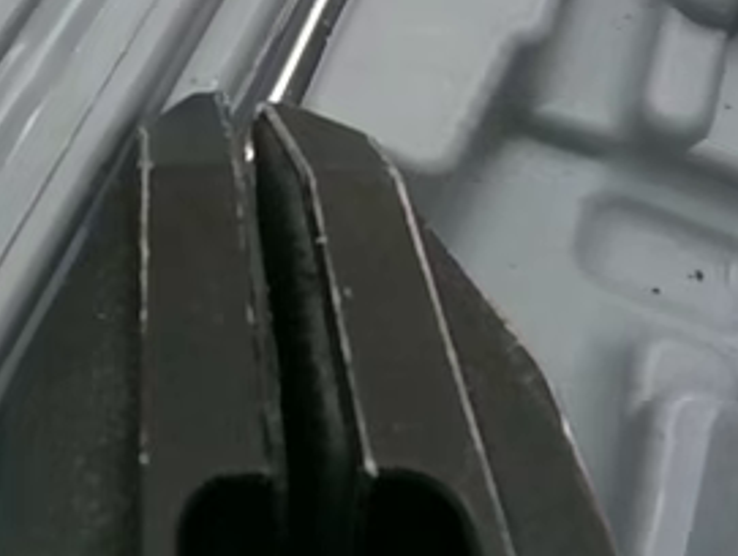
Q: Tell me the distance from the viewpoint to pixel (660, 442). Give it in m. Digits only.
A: 0.096
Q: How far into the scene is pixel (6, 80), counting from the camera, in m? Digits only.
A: 0.089
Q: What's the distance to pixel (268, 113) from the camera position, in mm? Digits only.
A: 92
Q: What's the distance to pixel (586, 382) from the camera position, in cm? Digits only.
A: 10.6
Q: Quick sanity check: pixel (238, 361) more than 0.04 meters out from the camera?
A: Yep.
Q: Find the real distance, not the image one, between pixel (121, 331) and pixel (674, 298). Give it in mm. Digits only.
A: 65
